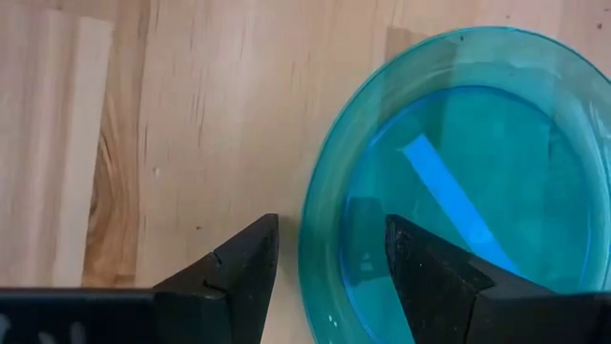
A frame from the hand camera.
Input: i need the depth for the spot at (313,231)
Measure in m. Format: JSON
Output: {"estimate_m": 0.107}
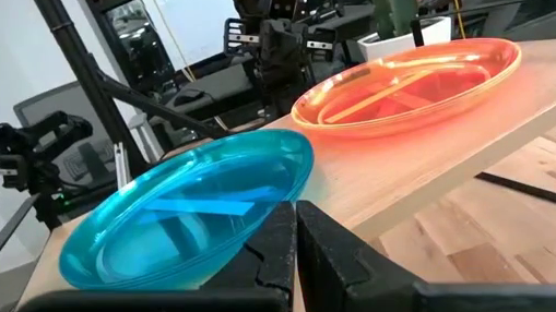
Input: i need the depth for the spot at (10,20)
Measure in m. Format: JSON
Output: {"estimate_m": 2.417}
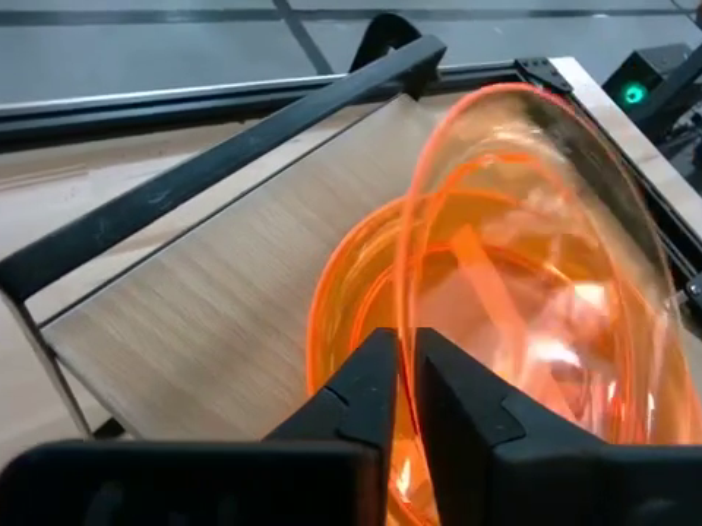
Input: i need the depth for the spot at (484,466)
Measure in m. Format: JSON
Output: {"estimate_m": 0.060}
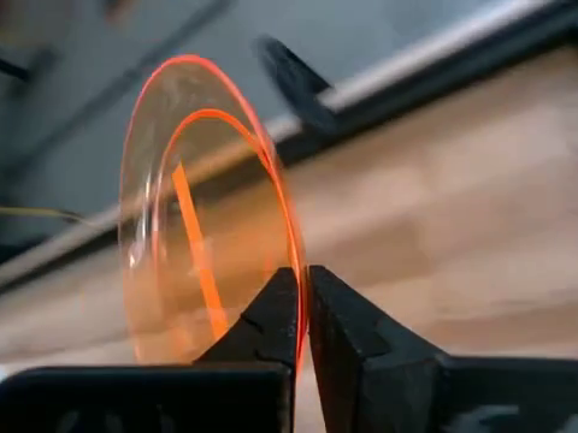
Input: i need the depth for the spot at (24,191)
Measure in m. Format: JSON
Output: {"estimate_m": 2.679}
